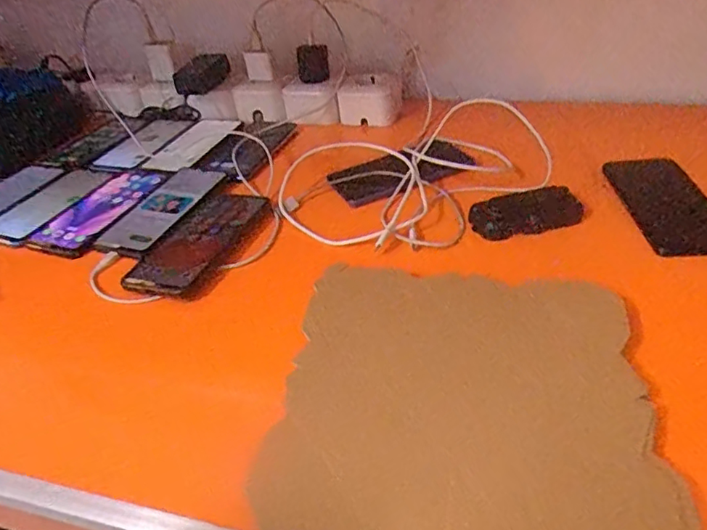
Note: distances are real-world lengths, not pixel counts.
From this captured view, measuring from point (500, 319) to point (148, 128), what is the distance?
2.176ft

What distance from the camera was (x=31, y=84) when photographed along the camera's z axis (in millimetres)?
866

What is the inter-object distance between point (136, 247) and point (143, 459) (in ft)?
1.064

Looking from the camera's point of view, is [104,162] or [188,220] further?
[104,162]

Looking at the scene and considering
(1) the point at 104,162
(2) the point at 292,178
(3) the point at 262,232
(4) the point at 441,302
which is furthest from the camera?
(1) the point at 104,162

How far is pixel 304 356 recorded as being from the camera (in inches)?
16.67

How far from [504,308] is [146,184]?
17.88 inches

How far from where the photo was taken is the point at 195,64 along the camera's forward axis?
78.0 centimetres

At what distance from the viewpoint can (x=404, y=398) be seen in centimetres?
44.1

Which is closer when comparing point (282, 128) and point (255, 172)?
point (255, 172)

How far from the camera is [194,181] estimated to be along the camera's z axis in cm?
65.8

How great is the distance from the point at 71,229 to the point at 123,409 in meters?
0.238

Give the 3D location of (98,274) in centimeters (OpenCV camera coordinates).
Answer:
(-25.6, 0.9, 55.6)

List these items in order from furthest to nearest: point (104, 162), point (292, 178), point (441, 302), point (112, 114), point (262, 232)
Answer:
point (112, 114) > point (104, 162) > point (292, 178) > point (262, 232) > point (441, 302)

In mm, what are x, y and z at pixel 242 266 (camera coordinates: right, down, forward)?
(-109, 1, 543)

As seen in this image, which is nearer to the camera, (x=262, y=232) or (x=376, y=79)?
(x=262, y=232)

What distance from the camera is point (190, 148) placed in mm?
768

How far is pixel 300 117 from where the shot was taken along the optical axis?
0.810 m

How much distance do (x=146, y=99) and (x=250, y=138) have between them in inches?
10.72

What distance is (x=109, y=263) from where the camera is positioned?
22.52 inches

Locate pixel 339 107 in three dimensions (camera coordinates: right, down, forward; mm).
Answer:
(-20, -226, 795)

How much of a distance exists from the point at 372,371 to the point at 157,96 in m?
0.623

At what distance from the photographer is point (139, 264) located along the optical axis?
55.0 centimetres
